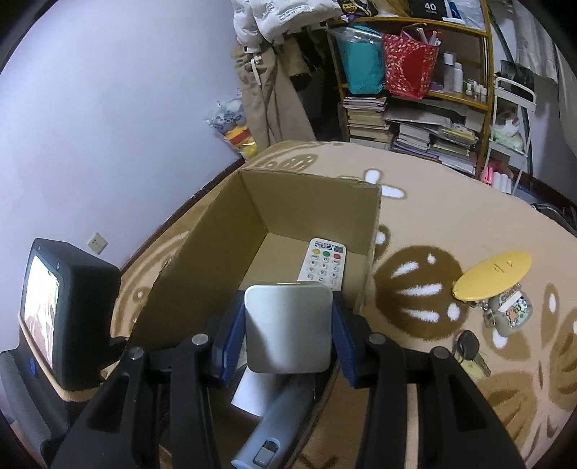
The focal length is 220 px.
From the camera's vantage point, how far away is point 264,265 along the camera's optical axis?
10.68 inches

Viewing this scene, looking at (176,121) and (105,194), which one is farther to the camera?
(176,121)

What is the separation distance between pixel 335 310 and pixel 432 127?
1.018 metres

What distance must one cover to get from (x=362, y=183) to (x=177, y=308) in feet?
0.630

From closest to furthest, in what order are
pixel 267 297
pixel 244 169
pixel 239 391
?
pixel 267 297
pixel 239 391
pixel 244 169

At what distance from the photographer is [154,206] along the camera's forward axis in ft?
3.307

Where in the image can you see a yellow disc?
(492, 276)

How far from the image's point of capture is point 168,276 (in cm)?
16.4

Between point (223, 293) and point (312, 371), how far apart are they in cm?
15.9

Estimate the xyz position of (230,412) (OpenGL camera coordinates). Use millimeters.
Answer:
(-56, -171, -166)

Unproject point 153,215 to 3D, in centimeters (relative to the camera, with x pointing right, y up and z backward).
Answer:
(-70.6, 13.1, -102.6)

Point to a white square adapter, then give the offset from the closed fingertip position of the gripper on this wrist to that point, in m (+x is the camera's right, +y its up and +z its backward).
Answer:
[287,328], offset (-0.001, -0.008, 0.024)

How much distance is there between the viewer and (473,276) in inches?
7.22

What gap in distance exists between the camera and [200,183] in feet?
3.827

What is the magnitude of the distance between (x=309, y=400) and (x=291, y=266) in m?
0.153

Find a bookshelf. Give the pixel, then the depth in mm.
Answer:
(415,108), 750 mm

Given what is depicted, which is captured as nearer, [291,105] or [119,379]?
[119,379]

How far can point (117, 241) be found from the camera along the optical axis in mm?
902

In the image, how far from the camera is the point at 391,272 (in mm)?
227

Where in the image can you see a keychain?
(510, 312)

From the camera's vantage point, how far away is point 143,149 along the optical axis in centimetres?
84.2
